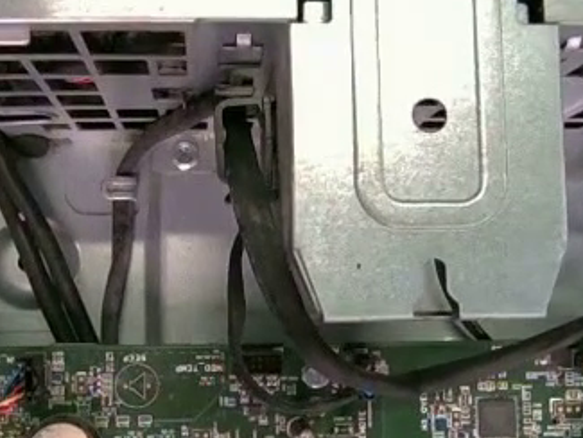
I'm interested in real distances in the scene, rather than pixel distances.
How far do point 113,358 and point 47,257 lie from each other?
0.119 ft

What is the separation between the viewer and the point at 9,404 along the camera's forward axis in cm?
18.8

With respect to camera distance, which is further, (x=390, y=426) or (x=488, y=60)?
(x=390, y=426)

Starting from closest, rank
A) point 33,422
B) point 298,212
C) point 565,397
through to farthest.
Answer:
point 298,212
point 33,422
point 565,397

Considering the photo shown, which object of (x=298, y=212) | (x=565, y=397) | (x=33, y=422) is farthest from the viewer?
(x=565, y=397)

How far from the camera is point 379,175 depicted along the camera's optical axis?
0.413 feet

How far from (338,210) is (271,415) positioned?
9.5 cm

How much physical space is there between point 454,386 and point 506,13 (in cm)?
10.7

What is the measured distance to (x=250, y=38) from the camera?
13.5 centimetres

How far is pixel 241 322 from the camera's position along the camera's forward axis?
0.676 feet

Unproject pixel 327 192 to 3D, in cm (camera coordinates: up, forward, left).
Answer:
(0.4, 12.4, -0.6)

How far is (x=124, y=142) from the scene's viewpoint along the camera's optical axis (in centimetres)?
21.8

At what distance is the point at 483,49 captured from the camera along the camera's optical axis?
13.0 centimetres

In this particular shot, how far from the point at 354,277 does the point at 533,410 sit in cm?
11.3

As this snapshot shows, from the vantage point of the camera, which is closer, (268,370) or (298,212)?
(298,212)

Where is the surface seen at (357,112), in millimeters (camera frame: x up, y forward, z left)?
(18, 126, -11)

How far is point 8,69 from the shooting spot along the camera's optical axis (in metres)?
0.15

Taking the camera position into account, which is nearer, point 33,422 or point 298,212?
point 298,212

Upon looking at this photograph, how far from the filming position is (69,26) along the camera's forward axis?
126 mm

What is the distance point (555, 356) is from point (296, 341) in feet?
0.34

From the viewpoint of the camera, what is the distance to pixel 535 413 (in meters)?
0.21

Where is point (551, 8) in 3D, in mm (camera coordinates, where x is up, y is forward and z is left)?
(38, 135, -47)

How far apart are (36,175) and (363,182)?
0.422 ft
